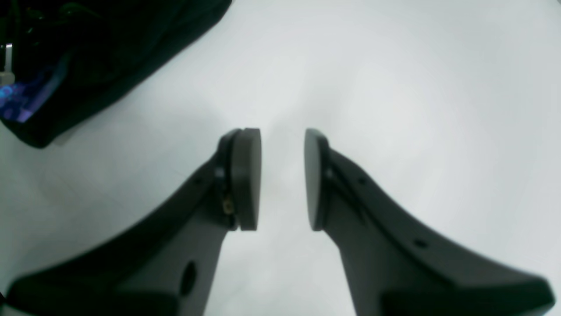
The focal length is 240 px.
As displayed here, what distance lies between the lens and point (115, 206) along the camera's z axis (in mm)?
195

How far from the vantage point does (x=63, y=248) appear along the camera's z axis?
0.611 ft

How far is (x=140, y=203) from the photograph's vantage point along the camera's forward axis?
19.7cm
